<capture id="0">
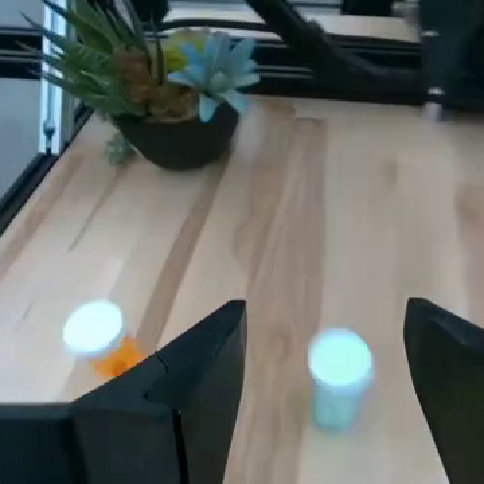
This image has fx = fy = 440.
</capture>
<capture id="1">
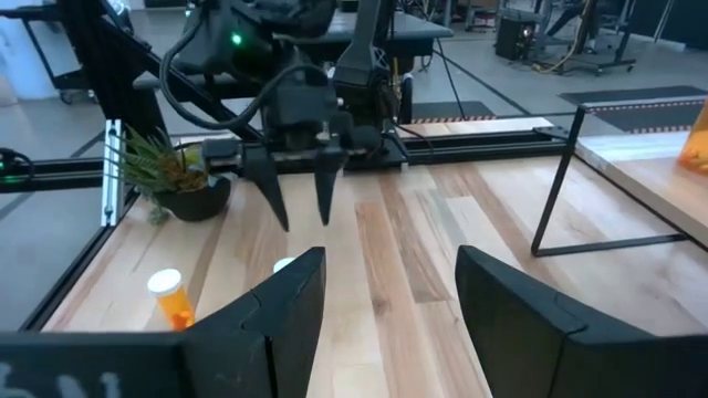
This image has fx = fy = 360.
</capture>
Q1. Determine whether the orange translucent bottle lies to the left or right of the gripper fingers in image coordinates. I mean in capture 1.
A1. Right

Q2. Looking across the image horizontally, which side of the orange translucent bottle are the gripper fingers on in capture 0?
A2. Right

